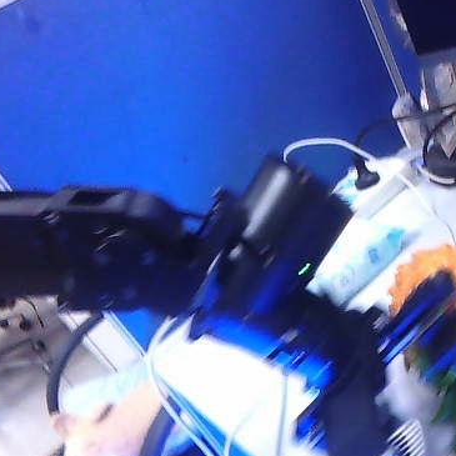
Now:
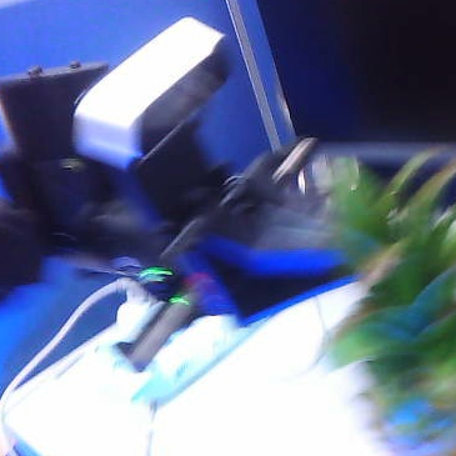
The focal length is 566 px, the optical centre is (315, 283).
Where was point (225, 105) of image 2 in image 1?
[337, 36]
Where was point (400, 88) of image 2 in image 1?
out of view
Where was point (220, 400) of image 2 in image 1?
hidden
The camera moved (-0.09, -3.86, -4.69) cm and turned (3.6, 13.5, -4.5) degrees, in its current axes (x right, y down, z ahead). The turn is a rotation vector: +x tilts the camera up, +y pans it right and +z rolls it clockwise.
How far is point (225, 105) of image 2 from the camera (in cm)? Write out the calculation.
In image 1: (337, 36)
Lens distortion: small
Corrected for the turn = (337, 36) rotated by (-3.6, -13.5, 4.5) degrees = (221, 71)
Shift in y = 71 − 105 = -34 px
Pixels from centre = 71 − 283 = -212 px
Depth = (focal length × move down − pixels from centre × move ahead) / shift = (566 × (-3.86) − (-212) × (-4.69)) / (-34) = (-2184.76 − 994.28) / (-34) = -3179.04 / (-34) = 93.5 cm
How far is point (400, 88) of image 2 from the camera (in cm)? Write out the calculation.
In image 1: out of view, so can't triangulate
Estimated depth ≈ 60.6 cm
